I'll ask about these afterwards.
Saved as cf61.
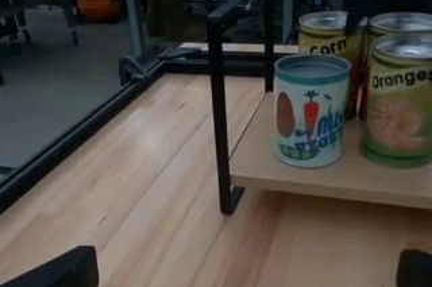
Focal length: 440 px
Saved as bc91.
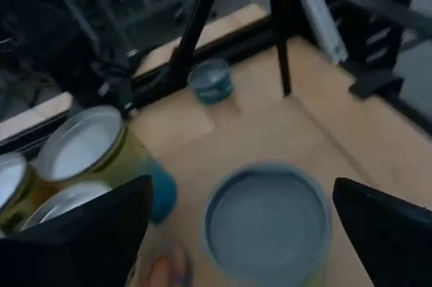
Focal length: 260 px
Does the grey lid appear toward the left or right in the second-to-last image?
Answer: right
